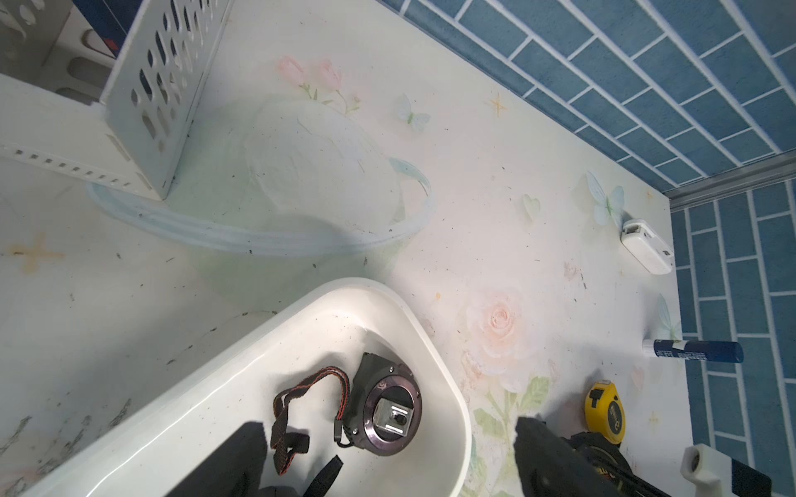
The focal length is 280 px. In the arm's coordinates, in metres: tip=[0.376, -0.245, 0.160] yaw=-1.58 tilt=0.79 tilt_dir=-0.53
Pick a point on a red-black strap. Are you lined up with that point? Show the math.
Red-black strap: at (288, 444)
Spot straight below the gripper: (306, 367)
Error right in the picture ≈ -0.012 m
Error up in the picture ≈ -0.047 m
Picture right, in the arm's axes = (cos(yaw), sin(yaw)) = (cos(-1.58), sin(-1.58)) = (-0.009, -1.000)
Picture up, in the arm's axes = (-sin(yaw), cos(yaw)) = (1.000, -0.009)
Move = error right × picture right + error up × picture up = -0.012 × (-0.009, -1.000) + (-0.047) × (1.000, -0.009) = (-0.047, 0.012) m
New position = tip + move = (0.376, -0.245) + (-0.047, 0.012) = (0.329, -0.233) m
Length of the move = √((-0.047)² + 0.012²) = 0.049 m
Lined up (within 0.02 m)? 0.049 ≥ 0.02, so no
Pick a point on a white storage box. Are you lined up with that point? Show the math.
White storage box: at (114, 140)
Spot straight below the gripper: (306, 367)
Error right in the picture ≈ -0.114 m
Error up in the picture ≈ 0.118 m
Picture right, in the arm's axes = (cos(yaw), sin(yaw)) = (cos(-1.58), sin(-1.58)) = (-0.009, -1.000)
Picture up, in the arm's axes = (-sin(yaw), cos(yaw)) = (1.000, -0.009)
Move = error right × picture right + error up × picture up = -0.114 × (-0.009, -1.000) + 0.118 × (1.000, -0.009) = (0.119, 0.113) m
New position = tip + move = (0.376, -0.245) + (0.119, 0.113) = (0.495, -0.132) m
Length of the move = √(0.119² + 0.113²) = 0.164 m
Lined up (within 0.02 m)? 0.164 ≥ 0.02, so no
